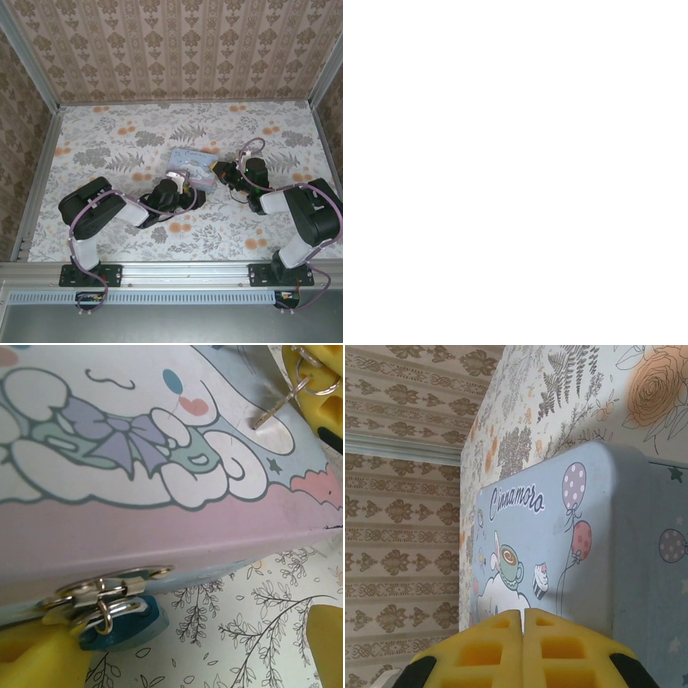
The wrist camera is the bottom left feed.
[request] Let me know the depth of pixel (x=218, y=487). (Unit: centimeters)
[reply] Approx. 6.6 cm
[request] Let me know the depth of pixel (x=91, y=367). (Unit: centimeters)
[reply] Approx. 6.3 cm
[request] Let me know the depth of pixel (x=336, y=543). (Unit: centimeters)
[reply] Approx. 22.4 cm
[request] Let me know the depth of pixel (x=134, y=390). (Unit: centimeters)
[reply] Approx. 6.6 cm
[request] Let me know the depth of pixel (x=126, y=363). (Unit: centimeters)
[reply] Approx. 6.8 cm
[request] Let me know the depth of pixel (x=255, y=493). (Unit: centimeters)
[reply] Approx. 7.1 cm
